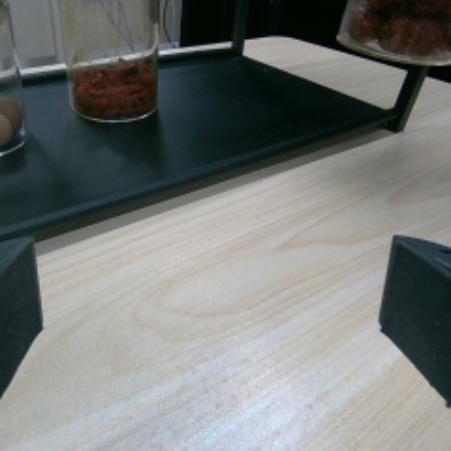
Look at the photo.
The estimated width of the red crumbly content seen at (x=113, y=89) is 3.5 cm.
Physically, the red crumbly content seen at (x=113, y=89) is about 5.6 cm in length.
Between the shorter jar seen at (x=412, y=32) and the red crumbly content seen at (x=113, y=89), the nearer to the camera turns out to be the shorter jar.
